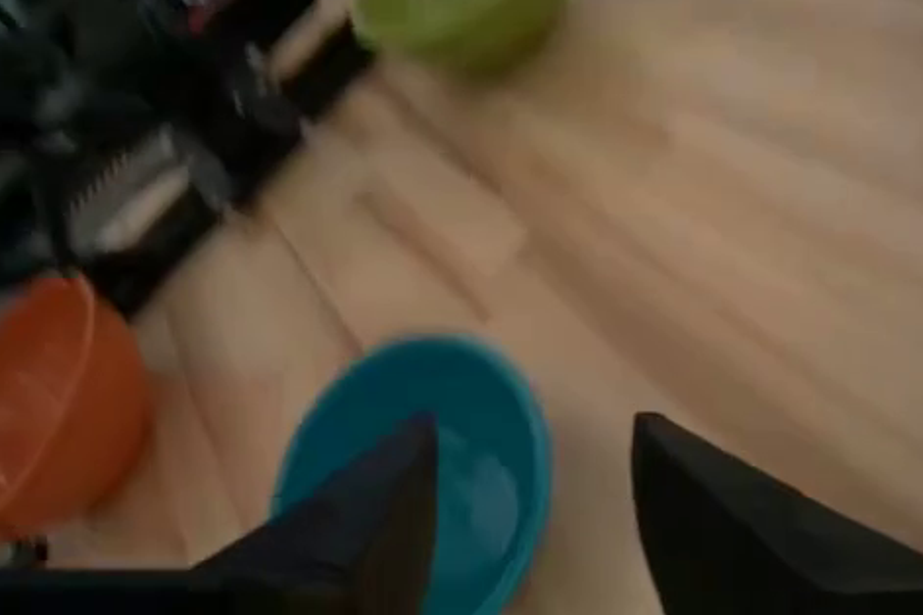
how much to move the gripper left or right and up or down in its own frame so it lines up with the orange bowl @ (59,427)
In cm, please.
Left by 28.0 centimetres / down by 15.4 centimetres
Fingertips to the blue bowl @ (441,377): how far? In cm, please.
22.2 centimetres
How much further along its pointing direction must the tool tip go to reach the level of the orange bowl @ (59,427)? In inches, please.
10.4 inches
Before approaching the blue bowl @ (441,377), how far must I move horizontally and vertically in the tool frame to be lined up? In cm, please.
Left by 2.8 centimetres / down by 8.7 centimetres
